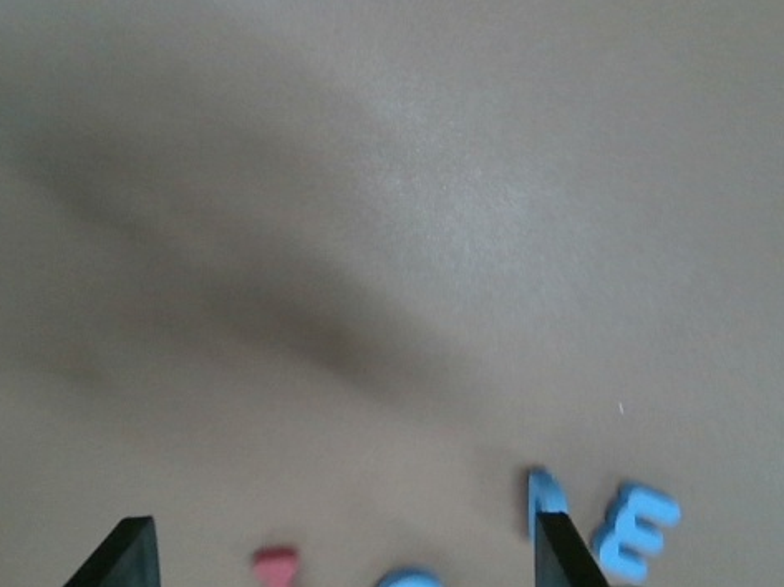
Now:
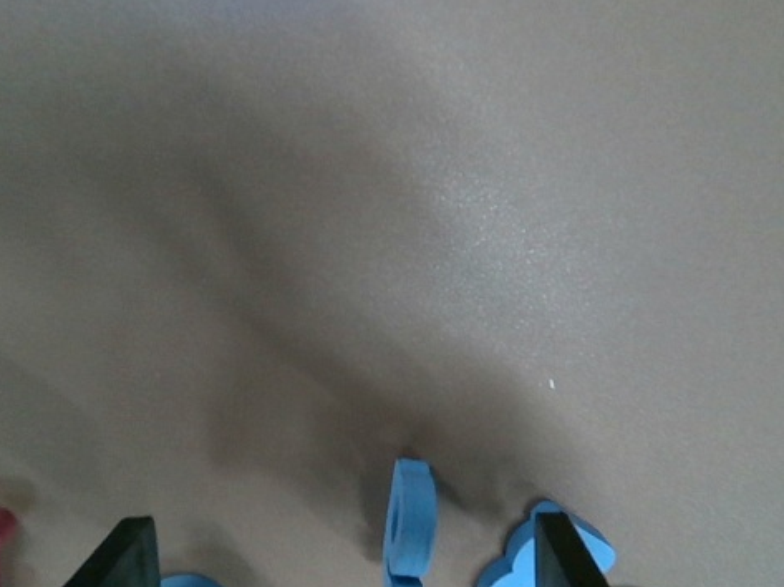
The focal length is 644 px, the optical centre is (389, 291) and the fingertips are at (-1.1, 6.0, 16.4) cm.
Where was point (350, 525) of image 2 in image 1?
[507, 518]
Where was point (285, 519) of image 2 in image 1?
[466, 522]
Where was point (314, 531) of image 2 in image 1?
[484, 526]
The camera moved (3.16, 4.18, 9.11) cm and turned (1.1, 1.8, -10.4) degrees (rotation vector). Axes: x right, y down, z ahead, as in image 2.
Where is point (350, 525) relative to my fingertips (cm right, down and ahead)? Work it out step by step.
Match in image 1: (507, 518)
Lens distortion: small
Corrected for the turn = (507, 518) rotated by (-1.1, -1.8, 10.4) degrees = (443, 547)
Disparity in x = 443 − 350 = 93 px
Pixels from centre = 443 − 389 = 54 px
Depth = (focal length × move right − pixels from centre × move ahead) / disparity = (644 × 3.16 − 54 × 9.11) / 93 = (2035.04 − 491.94) / 93 = 1543.1 / 93 = 16.6 cm
Right of the camera = (x − centre x) × depth / focal length = (350 − 389) × 16.6 / 644 = -1.0 cm
Down from the camera = (y − centre y) × depth / focal length = (525 − 291) × 16.6 / 644 = 6.0 cm
Offset = (right, down, depth) − fingertips = (-1.0, 6.0, 16.6) − (-1.1, 6.0, 16.4) = (0.1, 0.0, 0.2) cm
Would the fingertips close on that exact spot? yes
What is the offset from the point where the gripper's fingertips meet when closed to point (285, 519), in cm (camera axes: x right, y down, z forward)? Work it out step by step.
Match in image 1: (466, 522)
Lens distortion: small
Corrected for the turn = (466, 522) rotated by (-1.1, -1.8, 10.4) degrees = (402, 544)
Disparity in x = 402 − 285 = 117 px
Pixels from centre = 402 − 389 = 13 px
Depth = (focal length × move right − pixels from centre × move ahead) / disparity = (644 × 3.16 − 13 × 9.11) / 117 = (2035.04 − 118.43) / 117 = 1916.61 / 117 = 16.4 cm
Right of the camera = (x − centre x) × depth / focal length = (285 − 389) × 16.4 / 644 = -2.6 cm
Down from the camera = (y − centre y) × depth / focal length = (519 − 291) × 16.4 / 644 = 5.8 cm
Offset = (right, down, depth) − fingertips = (-2.6, 5.8, 16.4) − (-1.1, 6.0, 16.4) = (-1.5, -0.2, 0.0) cm
Would the fingertips close on that exact spot? yes
